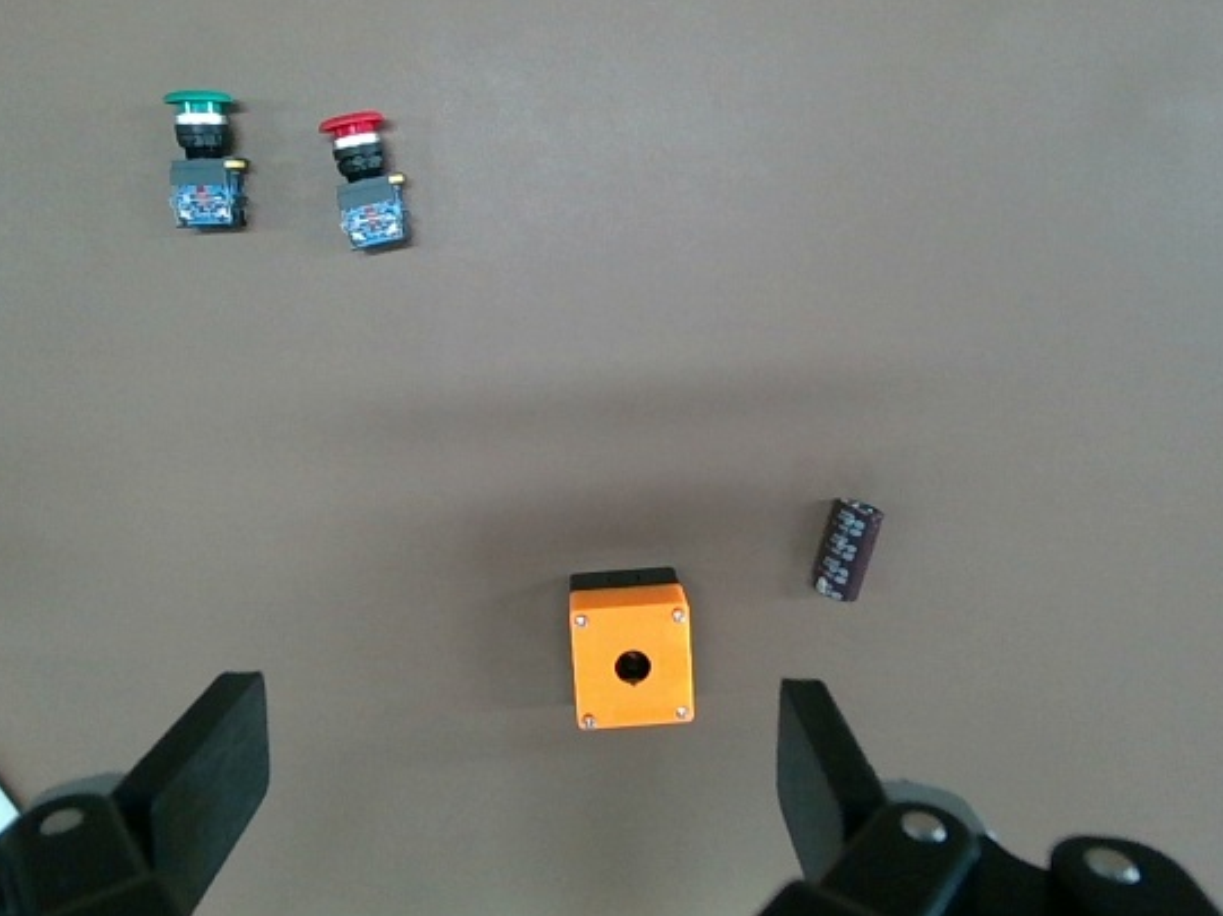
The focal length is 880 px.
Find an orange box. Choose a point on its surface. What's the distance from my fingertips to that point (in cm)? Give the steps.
Where the fingertips would meet: at (531, 702), depth ≈ 16.4 cm
Orange box: at (631, 623), depth ≈ 53.4 cm
Forward = object depth - fingertip depth = 53.4 - 16.4 = 37.0 cm
Right of the fingertips ≈ 3.7 cm
Down from the fingertips ≈ 8.7 cm
Total distance = √(forward² + right² + down²) = √(37.0² + 3.7² + 8.7²) = 38.2 cm
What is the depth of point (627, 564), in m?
0.59
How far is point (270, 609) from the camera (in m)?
0.59
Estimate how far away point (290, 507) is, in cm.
57.5
